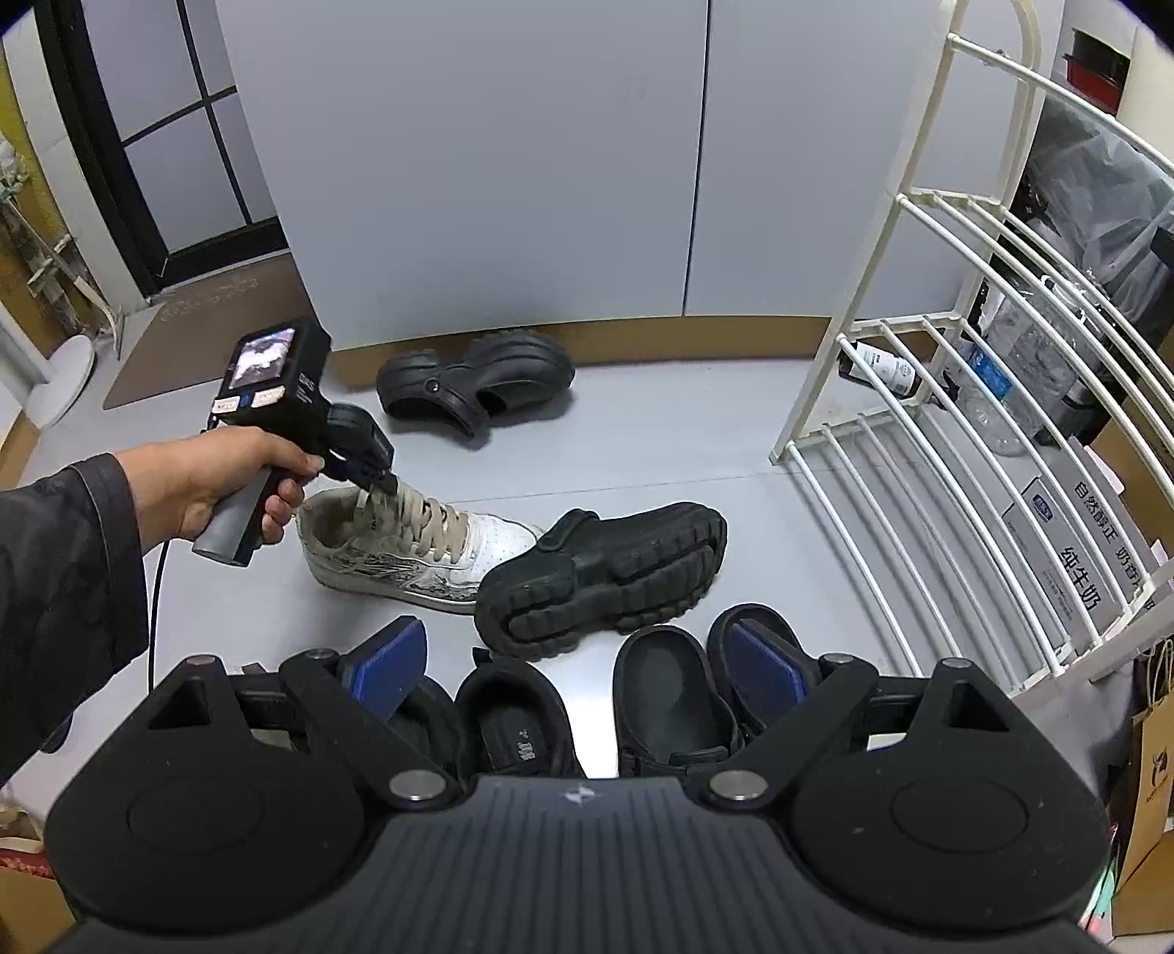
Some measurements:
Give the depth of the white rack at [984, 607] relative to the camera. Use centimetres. 55 cm.
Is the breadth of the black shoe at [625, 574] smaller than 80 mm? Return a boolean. false
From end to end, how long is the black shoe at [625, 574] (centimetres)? 25 cm.
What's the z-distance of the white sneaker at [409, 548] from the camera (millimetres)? 529 mm or so.
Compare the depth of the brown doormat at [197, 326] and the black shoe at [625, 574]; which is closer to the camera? The black shoe, I think.
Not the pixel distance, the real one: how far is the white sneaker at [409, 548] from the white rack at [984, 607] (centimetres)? Roughly 68 cm in a straight line.
